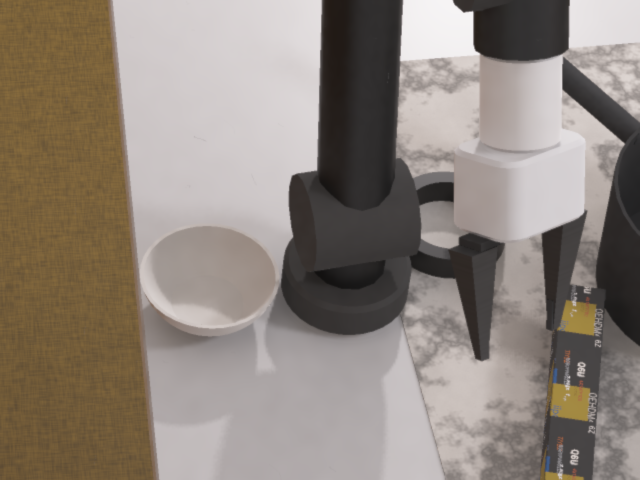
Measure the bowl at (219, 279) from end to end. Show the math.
True span ≈ 11.2 cm
Edge pixels: (140, 279), (278, 279)
Apparent span = 278 − 140 = 138 px
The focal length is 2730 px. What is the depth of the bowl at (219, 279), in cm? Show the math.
Depth = focal length × true span / apparent span = 2730 × 11.2 / 138 = 221.6 cm
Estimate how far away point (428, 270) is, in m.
2.269
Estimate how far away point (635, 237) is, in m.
2.171
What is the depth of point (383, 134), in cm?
211.2
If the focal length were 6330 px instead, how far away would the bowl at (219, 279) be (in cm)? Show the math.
Depth = focal length × true span / apparent span = 6330 × 11.2 / 138 = 513.7 cm
